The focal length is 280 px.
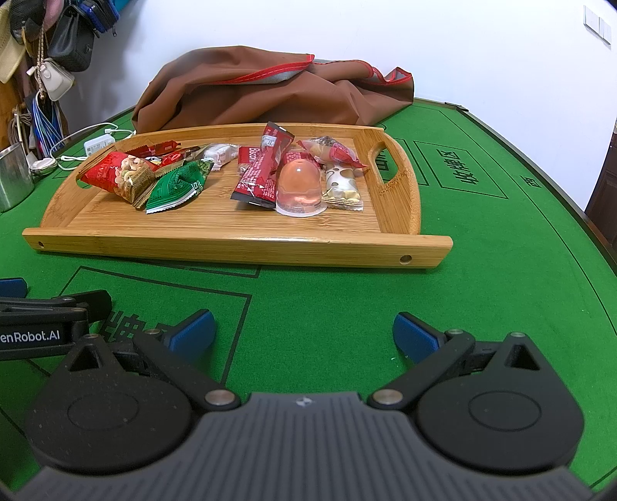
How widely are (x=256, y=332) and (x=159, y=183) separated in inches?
6.55

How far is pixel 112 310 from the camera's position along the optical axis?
16.1 centimetres

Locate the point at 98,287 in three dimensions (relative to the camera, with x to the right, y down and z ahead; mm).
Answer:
(-155, 31, 175)

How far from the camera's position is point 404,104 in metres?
0.591

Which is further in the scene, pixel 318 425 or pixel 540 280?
pixel 540 280

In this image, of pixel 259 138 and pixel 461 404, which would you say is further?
pixel 259 138

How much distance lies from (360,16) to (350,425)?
34.43 inches

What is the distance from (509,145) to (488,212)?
32.8cm

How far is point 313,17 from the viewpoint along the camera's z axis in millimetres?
614

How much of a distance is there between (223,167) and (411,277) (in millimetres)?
221

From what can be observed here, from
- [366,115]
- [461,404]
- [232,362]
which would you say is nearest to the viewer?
[461,404]

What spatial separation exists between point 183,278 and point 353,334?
0.387ft

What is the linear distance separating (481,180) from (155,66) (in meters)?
0.977

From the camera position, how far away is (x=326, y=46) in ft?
2.194

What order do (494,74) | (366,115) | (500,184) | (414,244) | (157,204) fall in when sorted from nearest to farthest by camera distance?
(414,244)
(157,204)
(500,184)
(366,115)
(494,74)

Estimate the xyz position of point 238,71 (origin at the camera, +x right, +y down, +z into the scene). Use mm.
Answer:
(-88, -234, 329)

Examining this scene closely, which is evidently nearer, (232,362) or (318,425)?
(318,425)

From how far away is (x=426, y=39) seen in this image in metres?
0.603

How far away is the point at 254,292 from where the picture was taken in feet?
0.587

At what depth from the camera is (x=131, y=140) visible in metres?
0.344

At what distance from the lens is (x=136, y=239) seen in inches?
7.06

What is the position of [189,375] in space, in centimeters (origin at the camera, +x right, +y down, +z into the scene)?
(-2.8, 3.2, 6.2)

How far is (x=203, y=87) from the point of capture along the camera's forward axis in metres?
0.347
